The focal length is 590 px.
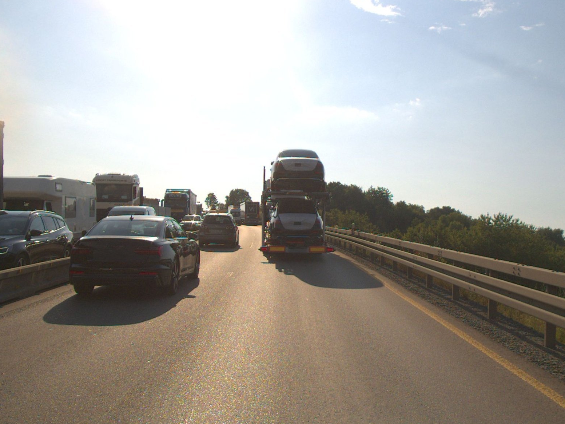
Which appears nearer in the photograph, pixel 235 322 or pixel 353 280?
pixel 235 322

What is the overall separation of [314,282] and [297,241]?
25.6 ft

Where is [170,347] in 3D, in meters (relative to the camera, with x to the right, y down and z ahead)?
(-1.30, 1.49, 6.89)

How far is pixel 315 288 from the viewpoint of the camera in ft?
41.7

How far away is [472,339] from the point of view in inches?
286

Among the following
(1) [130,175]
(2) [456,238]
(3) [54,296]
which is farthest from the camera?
(2) [456,238]

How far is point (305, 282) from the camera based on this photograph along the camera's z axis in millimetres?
13565

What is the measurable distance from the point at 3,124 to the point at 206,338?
13.5m

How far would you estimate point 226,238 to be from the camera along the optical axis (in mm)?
26660

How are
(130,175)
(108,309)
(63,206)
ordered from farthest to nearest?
(130,175)
(63,206)
(108,309)

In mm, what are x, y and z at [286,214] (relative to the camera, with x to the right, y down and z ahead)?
(123, 66, 19749)

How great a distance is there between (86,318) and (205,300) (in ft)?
8.03

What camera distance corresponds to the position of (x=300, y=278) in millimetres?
14354

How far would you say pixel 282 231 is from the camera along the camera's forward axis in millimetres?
19522

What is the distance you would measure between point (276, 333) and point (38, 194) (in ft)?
54.3

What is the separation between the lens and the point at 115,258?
386 inches

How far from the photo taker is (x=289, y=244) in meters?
21.0

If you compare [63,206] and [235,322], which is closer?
[235,322]

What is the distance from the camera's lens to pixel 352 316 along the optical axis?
8.91m

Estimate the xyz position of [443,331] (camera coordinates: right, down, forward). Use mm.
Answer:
(2178, 1536, 7873)

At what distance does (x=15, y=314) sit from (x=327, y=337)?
189 inches

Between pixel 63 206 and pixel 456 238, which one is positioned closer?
pixel 63 206

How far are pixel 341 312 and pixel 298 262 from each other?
9.77 m
